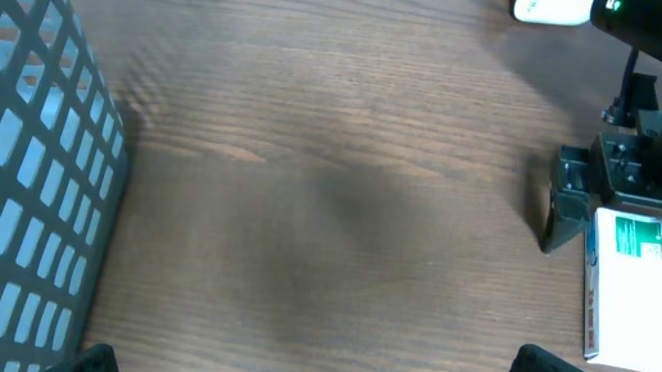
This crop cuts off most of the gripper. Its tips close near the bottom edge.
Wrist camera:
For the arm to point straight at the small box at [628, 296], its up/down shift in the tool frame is 4.6 inches down.
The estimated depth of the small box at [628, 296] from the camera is 12.3 inches.
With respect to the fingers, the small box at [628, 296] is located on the right.
